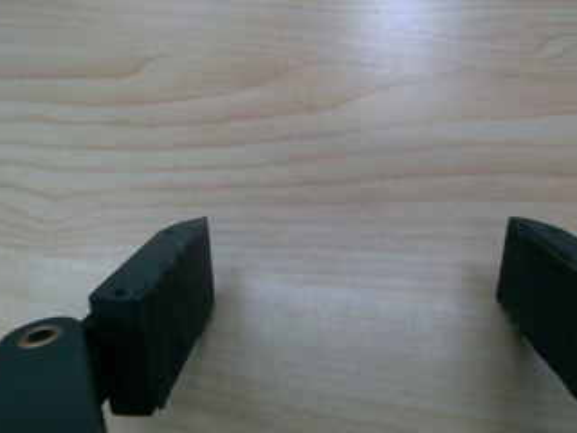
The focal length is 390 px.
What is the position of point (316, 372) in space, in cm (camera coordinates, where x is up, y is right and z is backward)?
(-3.8, 0.7, -9.4)

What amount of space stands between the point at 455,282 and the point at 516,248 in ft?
0.085

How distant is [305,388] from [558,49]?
6.07 inches

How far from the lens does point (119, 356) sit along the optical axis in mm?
63

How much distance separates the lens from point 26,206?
12.7cm

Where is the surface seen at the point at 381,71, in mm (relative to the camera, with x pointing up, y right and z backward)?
(54, 35, -143)

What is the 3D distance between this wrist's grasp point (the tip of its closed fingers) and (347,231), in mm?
3

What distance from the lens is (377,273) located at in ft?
0.343

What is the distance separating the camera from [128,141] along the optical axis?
13.6cm

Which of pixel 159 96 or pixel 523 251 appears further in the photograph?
pixel 159 96

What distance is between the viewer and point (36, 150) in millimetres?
138

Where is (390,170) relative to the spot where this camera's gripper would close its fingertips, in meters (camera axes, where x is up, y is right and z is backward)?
(0.021, 0.013, -0.010)

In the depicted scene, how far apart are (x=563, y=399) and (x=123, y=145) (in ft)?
0.476

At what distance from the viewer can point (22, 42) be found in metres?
0.166

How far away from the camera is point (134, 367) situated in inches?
2.51

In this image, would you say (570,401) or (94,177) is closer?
(570,401)

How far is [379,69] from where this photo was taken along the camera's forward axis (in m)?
0.144

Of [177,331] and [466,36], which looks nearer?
[177,331]

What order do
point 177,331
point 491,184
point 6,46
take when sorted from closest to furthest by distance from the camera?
point 177,331
point 491,184
point 6,46

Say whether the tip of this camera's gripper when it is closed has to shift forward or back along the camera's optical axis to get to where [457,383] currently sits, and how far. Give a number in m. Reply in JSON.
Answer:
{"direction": "back", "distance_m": 0.021}

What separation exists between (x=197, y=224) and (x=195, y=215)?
1.35 inches

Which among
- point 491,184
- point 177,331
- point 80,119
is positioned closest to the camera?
point 177,331

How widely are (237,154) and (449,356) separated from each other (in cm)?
8.6

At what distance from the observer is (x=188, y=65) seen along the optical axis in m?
0.153

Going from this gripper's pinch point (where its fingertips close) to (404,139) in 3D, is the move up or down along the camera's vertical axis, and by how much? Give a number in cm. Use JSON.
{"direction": "up", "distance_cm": 3.2}

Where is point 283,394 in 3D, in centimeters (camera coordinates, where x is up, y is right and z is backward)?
(-4.2, -0.1, -9.3)
